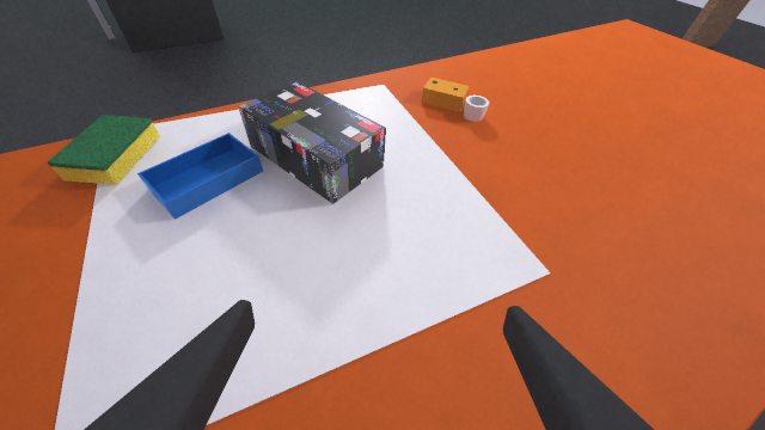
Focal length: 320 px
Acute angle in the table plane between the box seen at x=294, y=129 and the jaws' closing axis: 39°
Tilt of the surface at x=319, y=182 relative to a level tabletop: 90°
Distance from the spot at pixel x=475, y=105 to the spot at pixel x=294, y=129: 11 in
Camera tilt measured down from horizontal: 49°
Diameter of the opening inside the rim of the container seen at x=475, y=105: 1 in
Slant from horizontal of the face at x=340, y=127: 0°
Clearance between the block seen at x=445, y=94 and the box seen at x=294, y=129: 7 in
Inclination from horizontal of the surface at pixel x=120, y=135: 0°
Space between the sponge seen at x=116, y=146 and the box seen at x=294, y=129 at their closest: 5 in
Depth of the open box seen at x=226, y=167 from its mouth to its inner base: 1 in
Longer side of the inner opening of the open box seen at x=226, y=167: 4 in
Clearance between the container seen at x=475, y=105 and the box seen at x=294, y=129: 7 in
